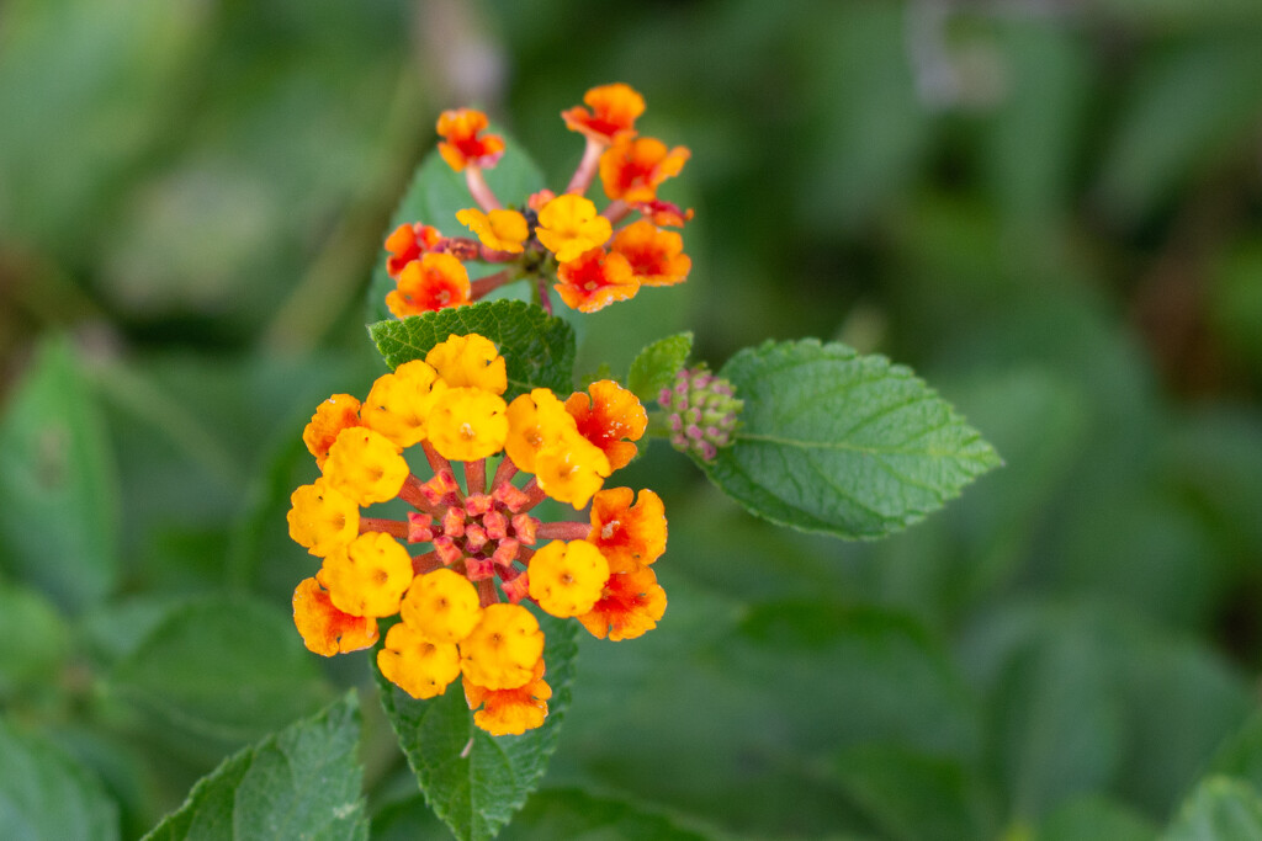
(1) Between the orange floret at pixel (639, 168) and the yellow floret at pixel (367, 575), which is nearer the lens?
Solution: The yellow floret.
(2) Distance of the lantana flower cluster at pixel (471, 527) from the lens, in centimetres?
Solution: Roughly 12.9 cm.
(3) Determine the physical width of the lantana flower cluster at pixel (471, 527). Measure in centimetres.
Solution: Roughly 2.9 cm.
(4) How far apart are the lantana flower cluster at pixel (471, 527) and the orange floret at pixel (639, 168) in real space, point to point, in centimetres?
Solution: Roughly 3.6 cm.
